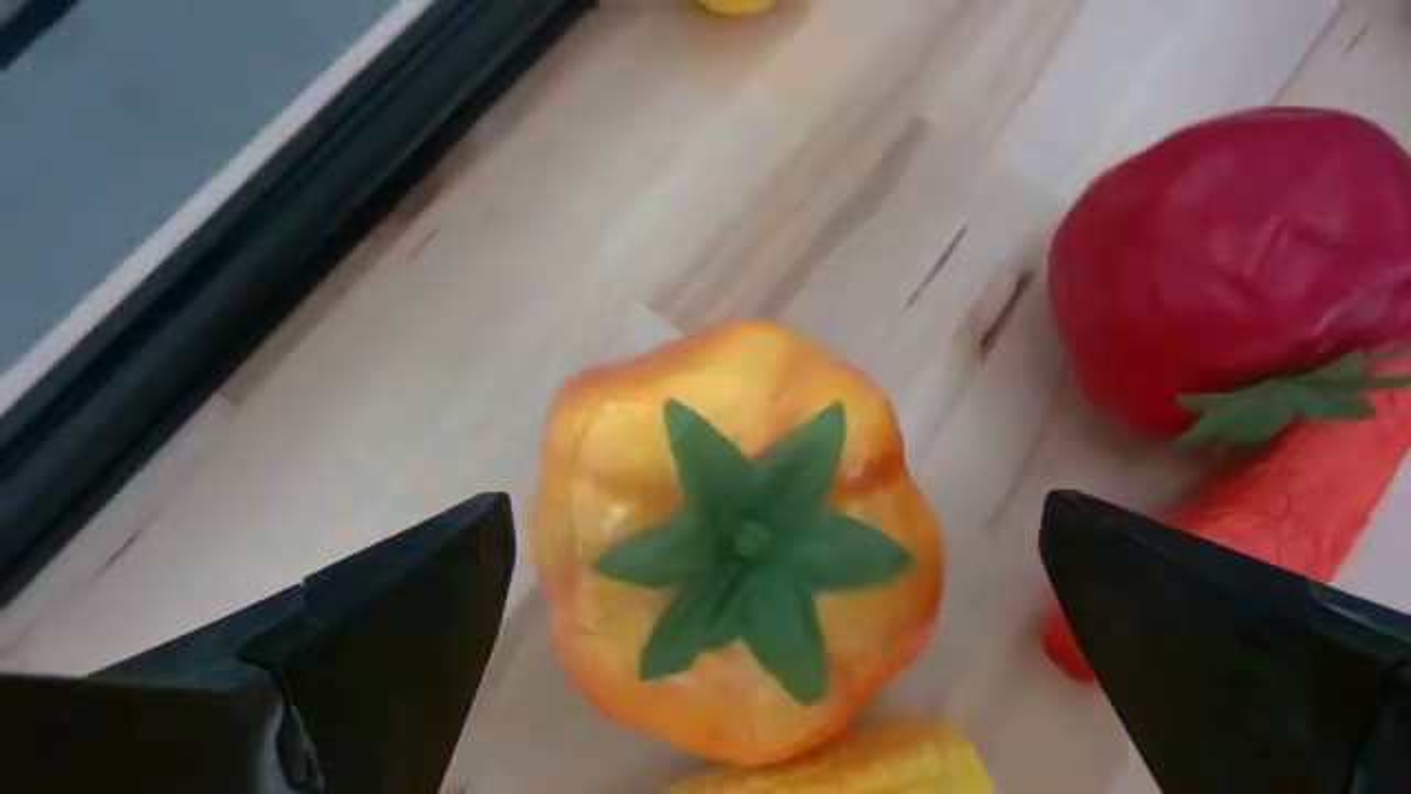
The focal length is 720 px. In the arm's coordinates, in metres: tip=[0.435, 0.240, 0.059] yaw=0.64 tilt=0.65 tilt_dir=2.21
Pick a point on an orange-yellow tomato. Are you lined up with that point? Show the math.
Orange-yellow tomato: pixel (737, 541)
Where the gripper would land if lowered straight down: (776, 533)
Error right in the image: about -0.007 m
Error up in the image: about -0.001 m
Image right, in the arm's axes = (cos(yaw), sin(yaw)) = (cos(0.64), sin(0.64)) = (0.802, 0.597)
Image up, in the arm's axes = (-sin(yaw), cos(yaw)) = (-0.597, 0.802)
Move = error right * image right + error up * image up = -0.007 * (0.802, 0.597) + (-0.001) * (-0.597, 0.802) = (-0.005, -0.005) m
Goal = tip + move = (0.435, 0.240) + (-0.005, -0.005) = (0.430, 0.235) m
Length of the move = sqrt((-0.005)^2 + (-0.005)^2) = 0.007 m
Lined up (within 0.02 m)? 0.007 < 0.02, so yes
